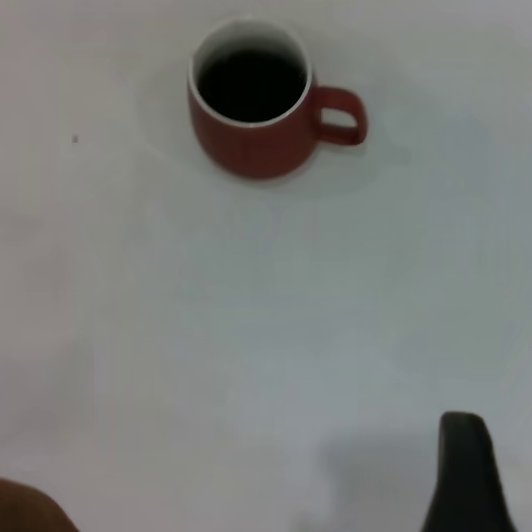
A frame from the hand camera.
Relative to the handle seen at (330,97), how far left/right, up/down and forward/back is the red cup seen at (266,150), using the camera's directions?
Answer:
left: 45mm, then down: 38mm, then back: 7mm
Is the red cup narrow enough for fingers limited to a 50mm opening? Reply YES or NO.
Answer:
NO
